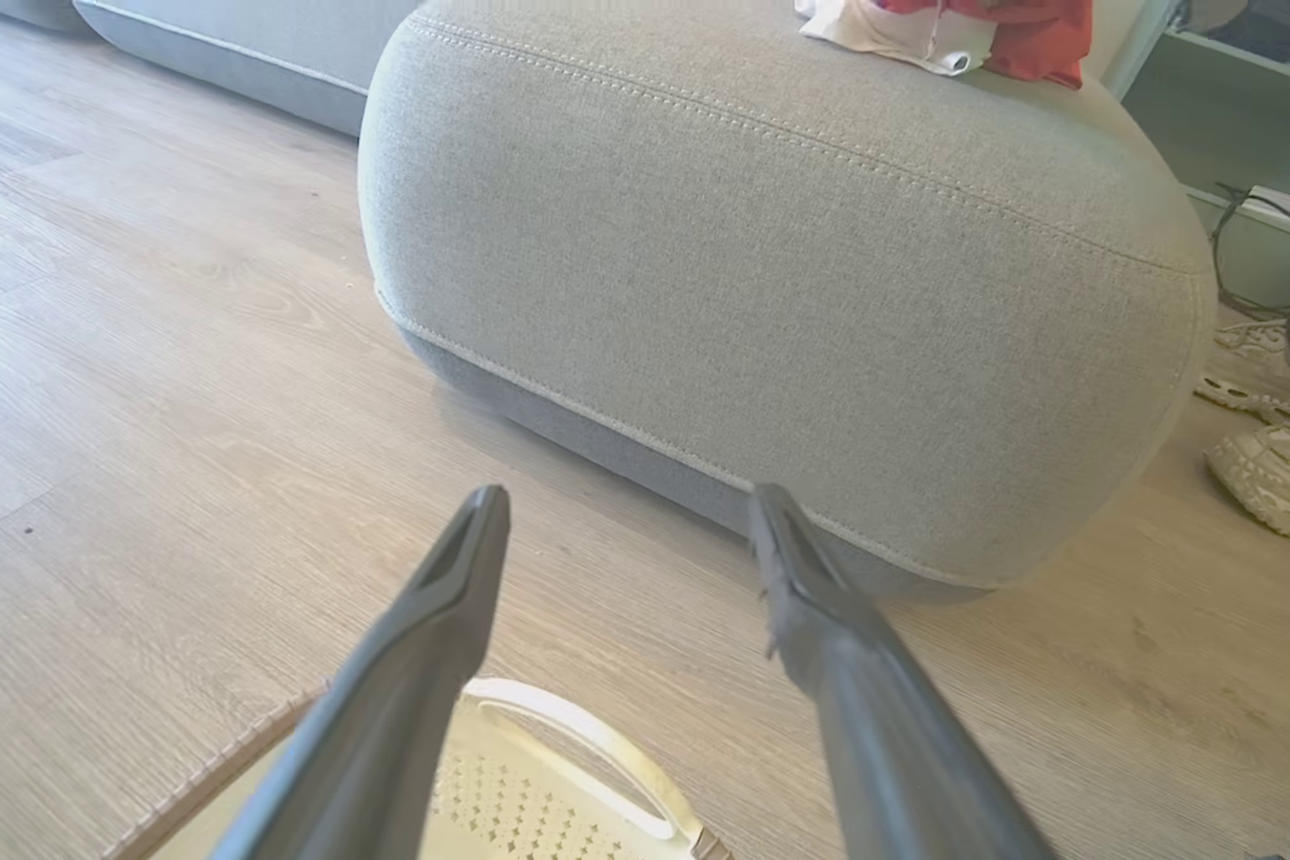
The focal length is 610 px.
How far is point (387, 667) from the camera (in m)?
0.068
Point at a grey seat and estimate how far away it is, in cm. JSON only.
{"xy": [790, 250], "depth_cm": 33.4}
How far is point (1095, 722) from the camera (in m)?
0.477
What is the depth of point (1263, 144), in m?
1.201
